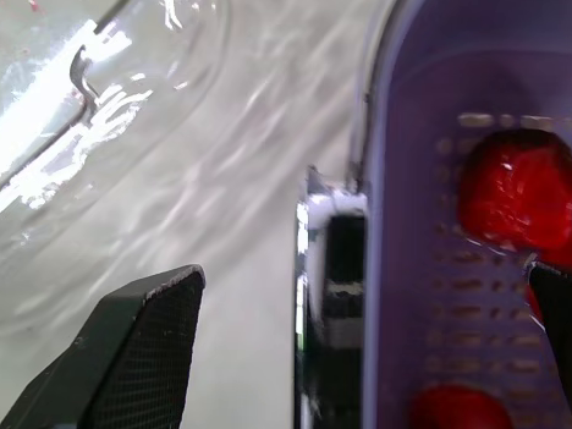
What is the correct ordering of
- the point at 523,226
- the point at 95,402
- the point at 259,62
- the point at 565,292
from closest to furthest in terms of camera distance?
the point at 95,402, the point at 565,292, the point at 523,226, the point at 259,62

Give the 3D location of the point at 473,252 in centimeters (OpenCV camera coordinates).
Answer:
(5.0, 1.0, 12.3)

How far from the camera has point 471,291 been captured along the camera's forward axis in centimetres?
12.2

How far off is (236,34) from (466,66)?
0.219 ft

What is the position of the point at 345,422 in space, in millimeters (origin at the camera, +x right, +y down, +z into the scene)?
(10, 33, 74)

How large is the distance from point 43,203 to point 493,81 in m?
0.13

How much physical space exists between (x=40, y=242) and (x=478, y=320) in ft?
0.43

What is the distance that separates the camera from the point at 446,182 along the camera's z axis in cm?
12.6

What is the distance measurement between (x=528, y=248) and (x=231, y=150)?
88mm

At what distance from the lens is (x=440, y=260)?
12.4cm

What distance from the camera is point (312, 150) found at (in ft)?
0.47

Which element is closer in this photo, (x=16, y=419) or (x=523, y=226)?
(x=16, y=419)

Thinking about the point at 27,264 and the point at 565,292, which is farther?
the point at 27,264

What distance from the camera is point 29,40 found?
15.1cm

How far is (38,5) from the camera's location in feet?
0.49

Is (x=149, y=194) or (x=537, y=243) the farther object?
(x=149, y=194)

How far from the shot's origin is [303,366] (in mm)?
77

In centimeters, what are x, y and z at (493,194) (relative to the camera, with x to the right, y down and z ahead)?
(5.0, -0.5, 11.1)

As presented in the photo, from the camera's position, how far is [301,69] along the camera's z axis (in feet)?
0.47

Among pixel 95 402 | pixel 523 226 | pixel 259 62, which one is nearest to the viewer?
pixel 95 402

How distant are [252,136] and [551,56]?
8.6 cm

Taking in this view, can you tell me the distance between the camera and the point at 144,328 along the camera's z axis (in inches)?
2.75
